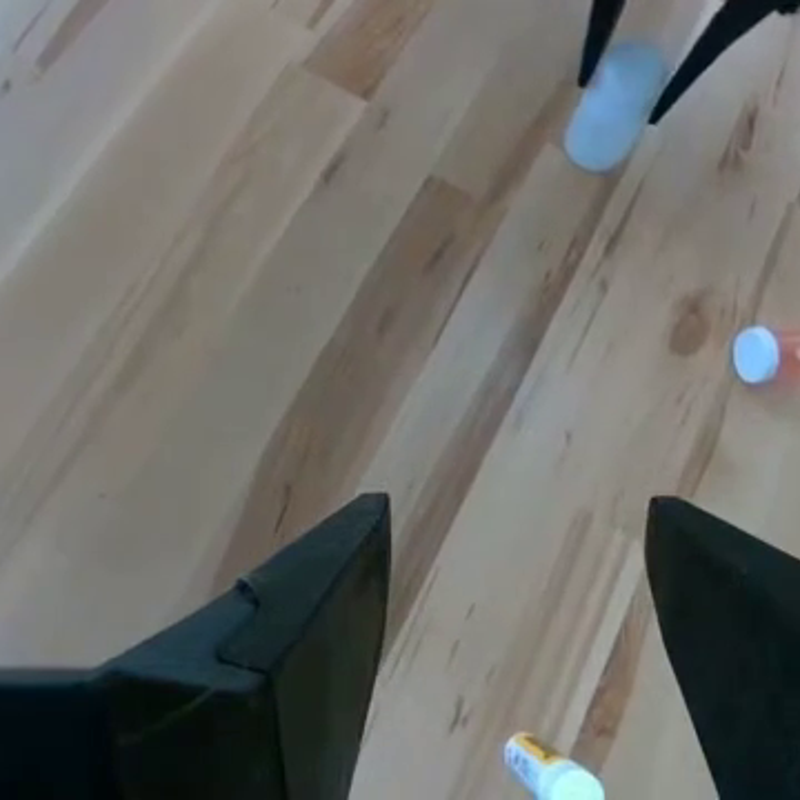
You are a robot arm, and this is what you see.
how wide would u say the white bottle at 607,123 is approx. 3.3 centimetres
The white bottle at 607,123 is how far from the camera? approx. 34.3 centimetres
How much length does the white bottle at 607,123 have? approx. 6.6 centimetres
